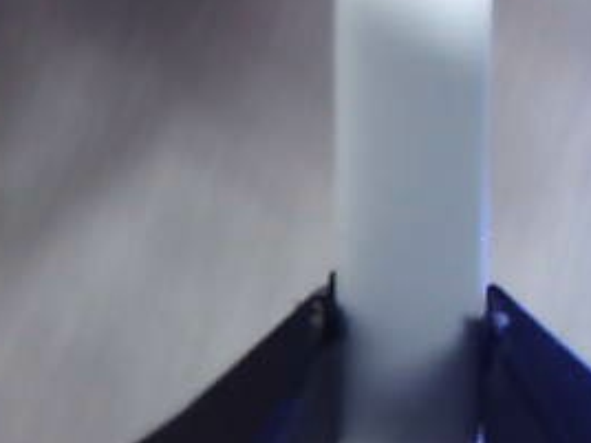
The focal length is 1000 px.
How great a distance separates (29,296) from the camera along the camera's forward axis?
0.244 m

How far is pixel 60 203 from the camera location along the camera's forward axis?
0.778ft

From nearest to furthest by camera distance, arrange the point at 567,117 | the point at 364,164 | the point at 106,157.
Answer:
the point at 364,164 → the point at 567,117 → the point at 106,157

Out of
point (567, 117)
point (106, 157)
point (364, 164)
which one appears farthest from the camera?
point (106, 157)

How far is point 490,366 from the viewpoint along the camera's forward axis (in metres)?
0.113

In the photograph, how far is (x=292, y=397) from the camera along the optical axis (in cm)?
10.2

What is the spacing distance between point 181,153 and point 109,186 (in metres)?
0.019

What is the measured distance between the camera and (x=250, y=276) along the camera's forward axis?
23.3 cm

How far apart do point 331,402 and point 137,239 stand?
12.5 cm

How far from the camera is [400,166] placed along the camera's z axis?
111mm

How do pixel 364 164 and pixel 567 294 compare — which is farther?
pixel 567 294

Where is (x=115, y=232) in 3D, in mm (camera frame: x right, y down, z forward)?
(-41, 2, 236)

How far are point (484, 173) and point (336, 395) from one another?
0.106ft

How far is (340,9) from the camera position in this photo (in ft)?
0.359

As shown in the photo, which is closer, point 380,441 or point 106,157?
point 380,441

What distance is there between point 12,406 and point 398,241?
0.163 m

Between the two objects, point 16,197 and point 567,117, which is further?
point 16,197

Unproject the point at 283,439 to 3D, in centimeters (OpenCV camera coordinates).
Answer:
(-0.1, 2.0, 9.7)

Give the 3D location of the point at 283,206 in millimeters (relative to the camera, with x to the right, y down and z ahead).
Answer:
(-3, -4, 228)

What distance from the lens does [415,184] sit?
0.111 m

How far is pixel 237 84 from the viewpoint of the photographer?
22.3 centimetres

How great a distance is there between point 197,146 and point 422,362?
12.2cm
